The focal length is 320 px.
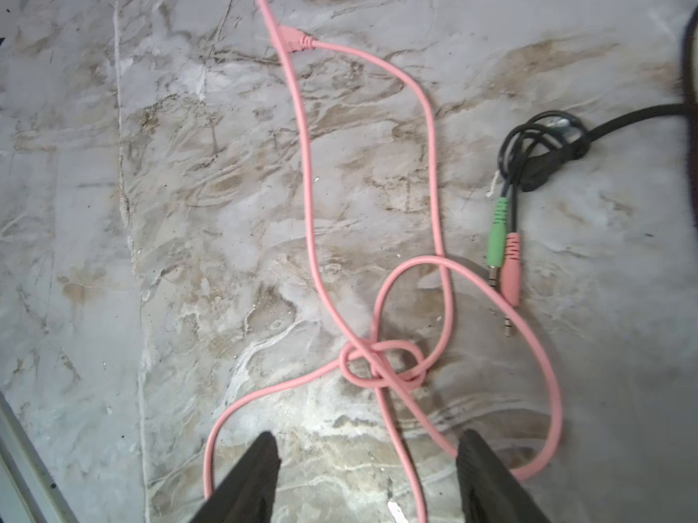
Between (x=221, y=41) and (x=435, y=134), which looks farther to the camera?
(x=221, y=41)

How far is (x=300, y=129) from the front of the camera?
0.751ft

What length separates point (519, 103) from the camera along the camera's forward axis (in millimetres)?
176

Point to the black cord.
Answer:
(691, 84)

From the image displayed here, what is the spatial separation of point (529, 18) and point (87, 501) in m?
0.406

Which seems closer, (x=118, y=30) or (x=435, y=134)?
(x=435, y=134)

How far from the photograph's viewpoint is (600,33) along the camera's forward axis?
6.66 inches

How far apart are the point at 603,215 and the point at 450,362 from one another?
10.2 cm

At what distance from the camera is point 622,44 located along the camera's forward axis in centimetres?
16.3

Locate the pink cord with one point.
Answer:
[309,182]

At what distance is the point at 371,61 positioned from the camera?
220mm

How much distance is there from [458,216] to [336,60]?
0.469ft

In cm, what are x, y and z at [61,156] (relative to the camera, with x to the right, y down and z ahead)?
(-27.7, -9.6, 32.8)

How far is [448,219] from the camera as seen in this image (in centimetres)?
17.6

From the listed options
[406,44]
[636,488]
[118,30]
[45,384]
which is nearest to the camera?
[636,488]

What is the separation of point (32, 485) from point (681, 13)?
1.622ft

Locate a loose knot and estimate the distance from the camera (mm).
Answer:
(384, 368), 162 mm

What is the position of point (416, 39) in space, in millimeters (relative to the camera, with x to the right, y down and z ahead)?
(46, -139, 211)

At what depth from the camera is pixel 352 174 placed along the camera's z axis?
0.205m

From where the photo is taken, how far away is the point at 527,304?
0.501 ft
